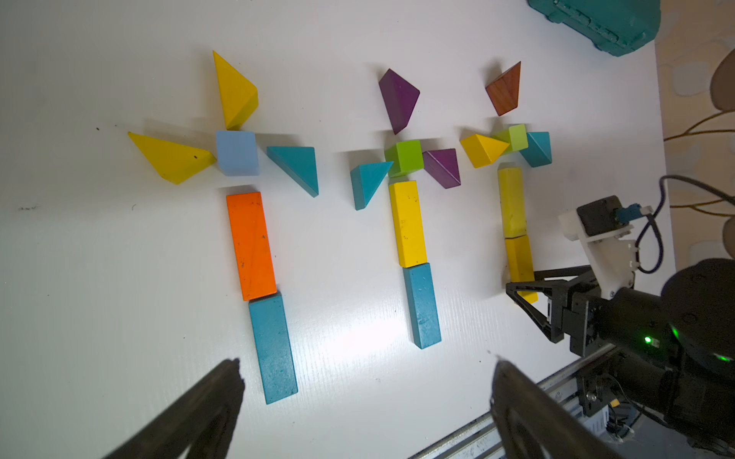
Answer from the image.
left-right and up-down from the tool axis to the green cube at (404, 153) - right: 4.0 centimeters, then up: 3.2 centimeters
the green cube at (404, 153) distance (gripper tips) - 21.8 centimeters
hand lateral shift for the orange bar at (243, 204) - left: 11.0 centimeters
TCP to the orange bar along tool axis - 15.1 centimeters
